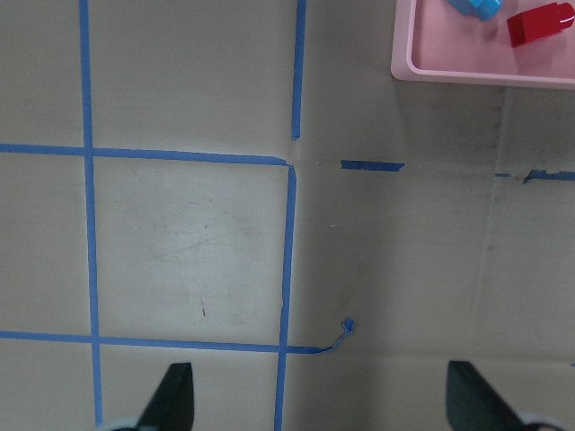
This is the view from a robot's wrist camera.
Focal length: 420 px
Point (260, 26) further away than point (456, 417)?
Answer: yep
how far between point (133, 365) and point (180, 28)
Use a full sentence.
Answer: A straight line from point (133, 365) to point (180, 28) would be 416 mm long.
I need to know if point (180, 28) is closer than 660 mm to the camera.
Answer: yep
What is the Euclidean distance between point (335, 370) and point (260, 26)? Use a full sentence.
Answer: Point (335, 370) and point (260, 26) are 426 mm apart.
